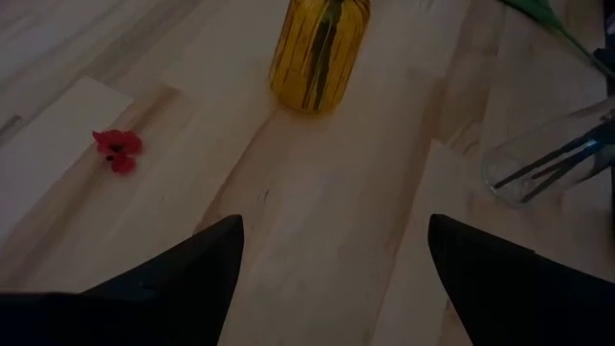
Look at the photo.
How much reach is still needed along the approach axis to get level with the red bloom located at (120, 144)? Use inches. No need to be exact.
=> 5 inches
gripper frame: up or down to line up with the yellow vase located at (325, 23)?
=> up
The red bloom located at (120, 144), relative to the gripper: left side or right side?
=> left
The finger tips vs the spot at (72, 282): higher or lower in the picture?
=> higher
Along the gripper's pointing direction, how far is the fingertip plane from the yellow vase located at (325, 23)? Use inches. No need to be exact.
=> 5 inches
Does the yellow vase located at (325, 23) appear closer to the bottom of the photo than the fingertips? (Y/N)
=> N
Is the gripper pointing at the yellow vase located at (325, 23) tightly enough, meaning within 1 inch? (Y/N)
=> N
